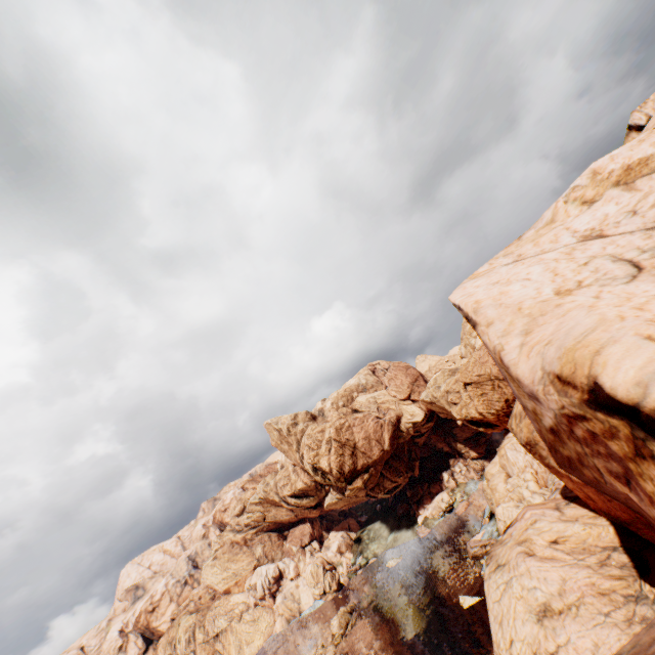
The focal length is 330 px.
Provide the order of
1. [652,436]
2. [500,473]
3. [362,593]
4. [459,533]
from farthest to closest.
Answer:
[362,593]
[459,533]
[500,473]
[652,436]

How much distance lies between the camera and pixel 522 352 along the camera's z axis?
8.28 m

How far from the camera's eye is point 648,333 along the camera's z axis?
6.05 m

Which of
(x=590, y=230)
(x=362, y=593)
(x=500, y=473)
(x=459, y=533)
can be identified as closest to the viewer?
(x=590, y=230)

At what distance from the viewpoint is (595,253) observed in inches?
399

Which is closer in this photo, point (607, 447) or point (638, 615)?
point (607, 447)

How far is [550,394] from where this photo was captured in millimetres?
7156

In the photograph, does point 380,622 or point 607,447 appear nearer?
point 607,447

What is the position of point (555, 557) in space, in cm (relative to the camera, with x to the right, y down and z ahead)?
(1156, 1166, 1662)

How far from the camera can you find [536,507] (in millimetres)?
21750

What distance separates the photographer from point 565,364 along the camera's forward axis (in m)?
6.98

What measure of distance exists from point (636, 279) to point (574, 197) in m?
6.52

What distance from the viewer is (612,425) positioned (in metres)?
6.02

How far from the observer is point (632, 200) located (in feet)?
37.1

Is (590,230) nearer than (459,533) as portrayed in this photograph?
Yes

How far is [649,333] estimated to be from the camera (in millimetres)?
6031

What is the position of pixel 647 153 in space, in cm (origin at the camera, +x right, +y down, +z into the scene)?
(1134, -619, 1161)

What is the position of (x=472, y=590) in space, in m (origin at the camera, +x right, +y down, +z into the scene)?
(21.17, 38.37, 47.88)

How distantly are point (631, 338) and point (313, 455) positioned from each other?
77157mm

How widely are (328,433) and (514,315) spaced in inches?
2964

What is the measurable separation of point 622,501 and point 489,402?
2273 inches

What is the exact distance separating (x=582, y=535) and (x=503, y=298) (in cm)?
1606

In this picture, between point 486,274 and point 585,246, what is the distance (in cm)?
316
